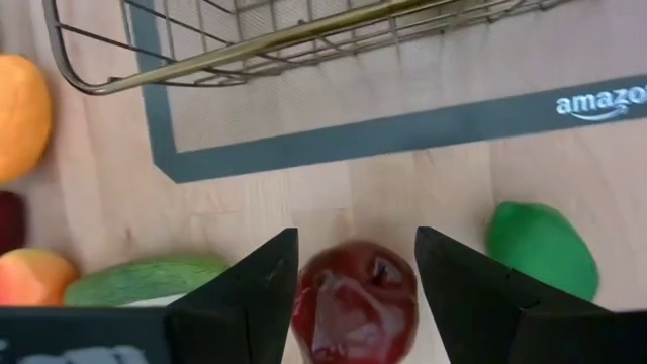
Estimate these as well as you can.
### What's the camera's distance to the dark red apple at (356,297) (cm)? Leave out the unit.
17.2

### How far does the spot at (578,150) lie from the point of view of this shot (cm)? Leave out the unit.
19.6

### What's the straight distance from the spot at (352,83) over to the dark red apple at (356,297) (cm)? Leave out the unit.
14.3

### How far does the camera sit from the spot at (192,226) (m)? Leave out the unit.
0.274

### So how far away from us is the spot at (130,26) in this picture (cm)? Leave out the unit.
27.6

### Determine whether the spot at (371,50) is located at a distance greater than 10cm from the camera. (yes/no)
yes

